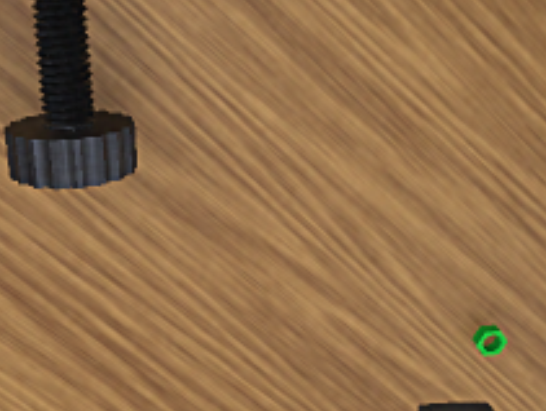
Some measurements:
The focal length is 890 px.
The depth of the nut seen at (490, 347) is 13 inches.
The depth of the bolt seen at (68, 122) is 10 inches.
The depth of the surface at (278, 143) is 11 inches.
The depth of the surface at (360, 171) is 12 inches.
